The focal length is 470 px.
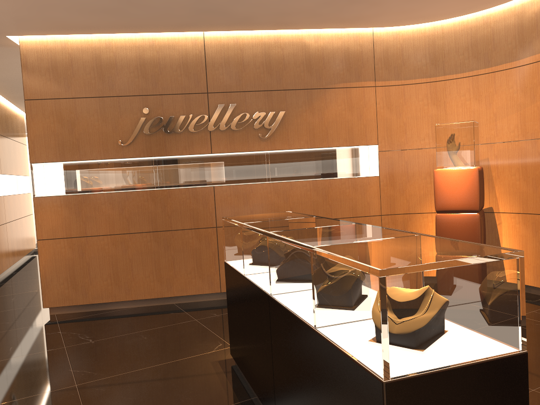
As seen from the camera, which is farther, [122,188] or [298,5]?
[122,188]

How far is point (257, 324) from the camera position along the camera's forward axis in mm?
3039

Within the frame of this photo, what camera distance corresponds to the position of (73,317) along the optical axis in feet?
18.2

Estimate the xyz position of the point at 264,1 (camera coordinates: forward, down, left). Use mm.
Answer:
(4754, -2045, 51)

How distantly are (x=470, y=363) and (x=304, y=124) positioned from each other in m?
4.56

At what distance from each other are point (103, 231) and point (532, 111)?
5.14 m

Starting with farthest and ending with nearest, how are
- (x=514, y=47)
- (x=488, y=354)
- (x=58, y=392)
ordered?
(x=514, y=47), (x=58, y=392), (x=488, y=354)

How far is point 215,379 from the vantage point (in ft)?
11.8

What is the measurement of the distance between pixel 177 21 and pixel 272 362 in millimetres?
3986

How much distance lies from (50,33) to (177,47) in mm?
1429

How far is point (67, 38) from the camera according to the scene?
553 centimetres

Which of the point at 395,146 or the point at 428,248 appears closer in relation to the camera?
the point at 428,248

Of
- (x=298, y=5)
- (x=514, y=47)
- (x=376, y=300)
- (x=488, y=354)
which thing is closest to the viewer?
(x=376, y=300)

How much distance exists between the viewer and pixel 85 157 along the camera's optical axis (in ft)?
18.4

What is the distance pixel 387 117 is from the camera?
6044mm

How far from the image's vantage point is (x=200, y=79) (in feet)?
18.8

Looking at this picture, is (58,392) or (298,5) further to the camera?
(298,5)

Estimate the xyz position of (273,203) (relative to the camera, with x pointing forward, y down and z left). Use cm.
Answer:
(593, 1, -4)

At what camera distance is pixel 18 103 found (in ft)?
31.6

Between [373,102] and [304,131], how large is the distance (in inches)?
38.6

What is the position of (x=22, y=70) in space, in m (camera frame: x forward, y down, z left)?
(5.49, -1.54, 2.90)

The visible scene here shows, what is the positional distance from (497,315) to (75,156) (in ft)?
16.8

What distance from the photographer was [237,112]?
5.81 m
